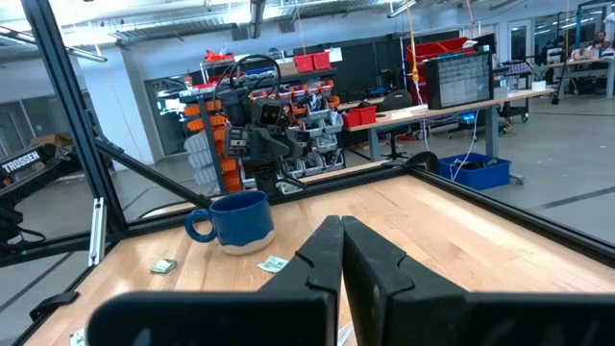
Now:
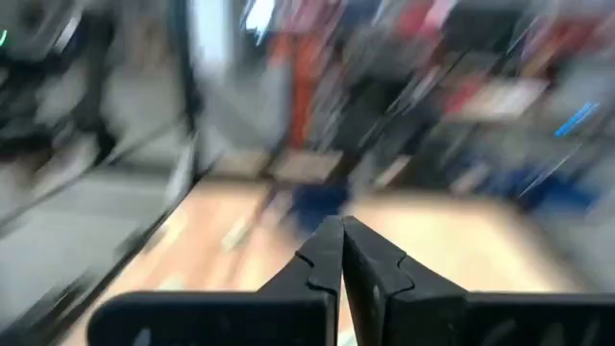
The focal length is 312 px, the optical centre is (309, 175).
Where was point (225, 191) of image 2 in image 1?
[151, 238]
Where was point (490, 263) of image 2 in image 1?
[408, 213]
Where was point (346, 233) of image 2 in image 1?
on the gripper
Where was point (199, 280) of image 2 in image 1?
hidden
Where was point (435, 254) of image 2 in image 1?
hidden
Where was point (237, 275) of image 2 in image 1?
hidden
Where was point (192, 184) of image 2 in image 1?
[114, 243]
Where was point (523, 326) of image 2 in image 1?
on the gripper
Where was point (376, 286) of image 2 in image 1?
on the gripper
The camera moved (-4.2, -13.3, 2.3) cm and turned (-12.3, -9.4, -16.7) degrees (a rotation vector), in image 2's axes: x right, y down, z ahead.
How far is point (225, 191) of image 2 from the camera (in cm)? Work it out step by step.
Match in image 1: (151, 238)
Lens distortion: small
Corrected for the turn = (151, 238) rotated by (12.3, 9.4, 16.7) degrees = (210, 132)
Disparity in y = 132 − 191 = -59 px
Pixels from centre = 132 − 175 = -43 px
Depth = (focal length × move down − pixels from centre × move ahead) / disparity = (312 × (-13.3) − (-43) × 2.3) / (-59) = (-4149.6 − (-98.9)) / (-59) = -4050.7 / (-59) = 68.7 cm
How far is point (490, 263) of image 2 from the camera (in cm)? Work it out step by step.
Match in image 1: (408, 213)
Lens distortion: small
Corrected for the turn = (408, 213) rotated by (12.3, 9.4, 16.7) degrees = (459, 183)
Disparity in y = 183 − 263 = -80 px
Pixels from centre = 183 − 175 = 8 px
Depth = (focal length × move down − pixels from centre × move ahead) / disparity = (312 × (-13.3) − 8 × 2.3) / (-80) = (-4149.6 − 18.4) / (-80) = -4168 / (-80) = 52.1 cm
